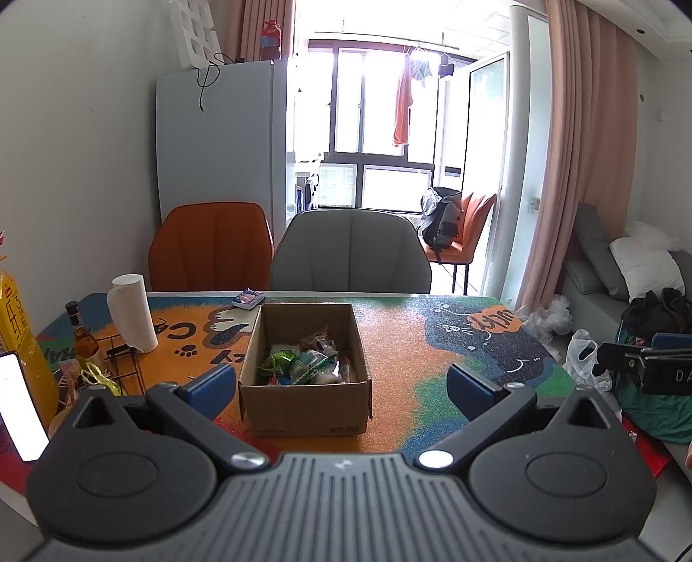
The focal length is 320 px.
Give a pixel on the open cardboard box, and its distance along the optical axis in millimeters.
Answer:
(302, 410), 369 millimeters

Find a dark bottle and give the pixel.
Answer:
(84, 337)

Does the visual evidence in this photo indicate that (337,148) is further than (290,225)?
Yes

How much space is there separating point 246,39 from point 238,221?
1.092 metres

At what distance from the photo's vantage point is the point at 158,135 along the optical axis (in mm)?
993

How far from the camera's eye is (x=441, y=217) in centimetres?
208.4

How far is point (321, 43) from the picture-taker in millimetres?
2627

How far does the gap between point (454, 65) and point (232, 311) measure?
9.586 ft

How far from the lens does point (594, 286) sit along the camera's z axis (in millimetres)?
1655

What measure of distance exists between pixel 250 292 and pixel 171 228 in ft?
1.749

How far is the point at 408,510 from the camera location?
45 millimetres

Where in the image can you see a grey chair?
(350, 255)

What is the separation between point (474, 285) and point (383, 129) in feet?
6.302

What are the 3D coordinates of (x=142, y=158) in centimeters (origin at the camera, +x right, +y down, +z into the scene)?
(-75.5, -49.9, 96.8)

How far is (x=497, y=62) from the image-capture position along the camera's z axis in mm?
1737

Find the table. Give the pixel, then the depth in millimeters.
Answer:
(414, 359), 577 millimeters

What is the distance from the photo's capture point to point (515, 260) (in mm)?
2022

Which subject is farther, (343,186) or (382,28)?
(343,186)

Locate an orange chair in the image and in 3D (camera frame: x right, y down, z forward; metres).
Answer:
[212,248], at (-0.465, -0.149, 1.083)

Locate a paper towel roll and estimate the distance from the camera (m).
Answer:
[131,311], 0.488 m

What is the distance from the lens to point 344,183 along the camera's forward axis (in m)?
3.372

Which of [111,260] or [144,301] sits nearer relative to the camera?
[144,301]

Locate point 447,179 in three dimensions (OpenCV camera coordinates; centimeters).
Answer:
(112.7, -120.0, 320.5)
